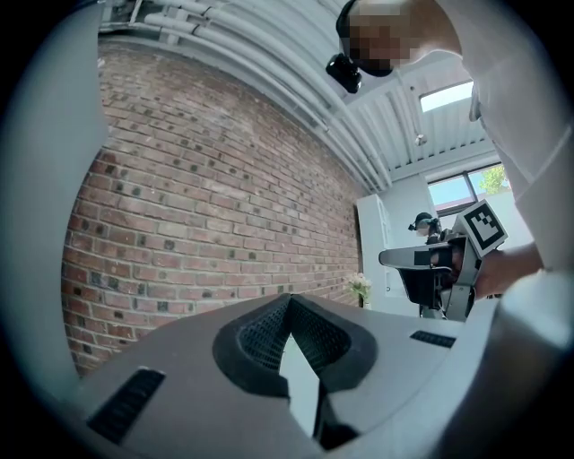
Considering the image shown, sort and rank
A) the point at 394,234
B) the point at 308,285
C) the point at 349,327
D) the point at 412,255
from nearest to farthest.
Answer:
the point at 349,327 < the point at 412,255 < the point at 308,285 < the point at 394,234

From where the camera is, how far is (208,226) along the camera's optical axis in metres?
0.529

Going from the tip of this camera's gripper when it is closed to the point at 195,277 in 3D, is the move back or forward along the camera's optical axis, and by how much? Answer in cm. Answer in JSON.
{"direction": "forward", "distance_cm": 34.7}

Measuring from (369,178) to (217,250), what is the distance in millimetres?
2507

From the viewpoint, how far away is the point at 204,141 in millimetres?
554

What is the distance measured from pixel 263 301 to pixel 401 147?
9.601 feet

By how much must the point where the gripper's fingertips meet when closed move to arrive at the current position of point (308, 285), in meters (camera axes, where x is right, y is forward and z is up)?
(0.131, 0.747, -0.332)

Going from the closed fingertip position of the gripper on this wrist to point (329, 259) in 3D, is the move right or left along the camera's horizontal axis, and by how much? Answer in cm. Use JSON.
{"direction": "right", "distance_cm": 33.0}

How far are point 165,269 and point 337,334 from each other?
1.933 feet

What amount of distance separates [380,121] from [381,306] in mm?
2330

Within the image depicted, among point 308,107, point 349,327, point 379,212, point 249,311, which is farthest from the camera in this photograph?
point 379,212

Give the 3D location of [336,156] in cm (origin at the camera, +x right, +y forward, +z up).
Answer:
(66.1, 165.9, 97.7)

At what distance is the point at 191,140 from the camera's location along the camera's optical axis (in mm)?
507

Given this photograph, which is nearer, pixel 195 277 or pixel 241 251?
pixel 195 277

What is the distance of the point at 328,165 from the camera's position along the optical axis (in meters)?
1.404

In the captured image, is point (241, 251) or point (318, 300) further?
point (241, 251)

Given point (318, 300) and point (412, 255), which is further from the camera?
point (412, 255)

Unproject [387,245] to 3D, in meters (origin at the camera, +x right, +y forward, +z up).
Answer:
(1.223, 1.437, -0.211)

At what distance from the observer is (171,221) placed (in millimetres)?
432

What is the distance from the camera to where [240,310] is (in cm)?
8.1

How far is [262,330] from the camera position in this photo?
0.239 ft

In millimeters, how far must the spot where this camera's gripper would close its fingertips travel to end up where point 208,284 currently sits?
531

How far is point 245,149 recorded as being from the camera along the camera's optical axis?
2.342 ft

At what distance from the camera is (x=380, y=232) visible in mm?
1318

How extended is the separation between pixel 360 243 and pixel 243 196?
1527mm

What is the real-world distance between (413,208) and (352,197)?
4.554ft

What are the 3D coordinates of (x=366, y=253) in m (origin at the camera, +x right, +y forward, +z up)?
(0.873, 1.377, -0.282)
